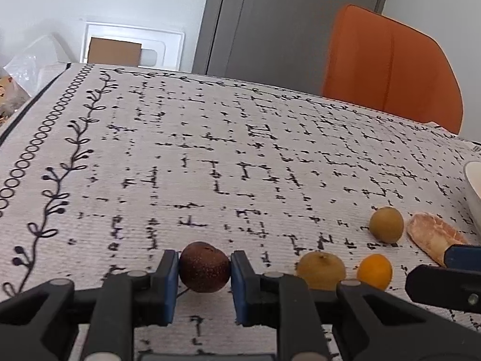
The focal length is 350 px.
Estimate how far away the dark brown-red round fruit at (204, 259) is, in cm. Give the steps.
Physical size ≈ 2.2 cm
Opposite edges: (204, 242), (204, 293)
Apparent size = 293 - 242 = 51 px
Distance = focal length · physical size / apparent size = 350 · 2.2 / 51 = 15.1 cm
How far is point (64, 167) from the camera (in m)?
0.235
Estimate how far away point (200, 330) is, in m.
0.154
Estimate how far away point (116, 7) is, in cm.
144.9
